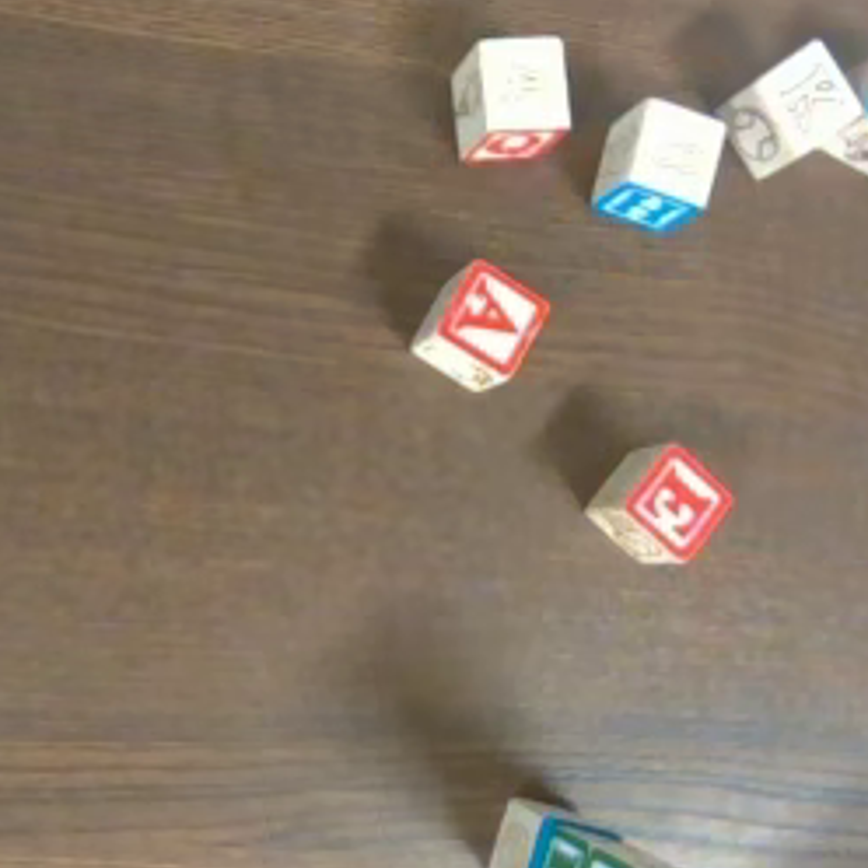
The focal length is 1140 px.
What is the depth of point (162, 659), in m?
0.388
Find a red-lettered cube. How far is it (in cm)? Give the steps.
Position in the image: (663, 502)
Opposite edges: (620, 464), (702, 546)
Span in the image = √((702 − 620)² + (546 − 464)²) = 116 px
True span ≈ 3.9 cm
Distance from the camera = focal length × true span ÷ span in the image = 1140 × 3.9 ÷ 116 = 38.3 cm
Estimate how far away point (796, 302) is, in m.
0.424
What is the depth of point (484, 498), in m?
0.406
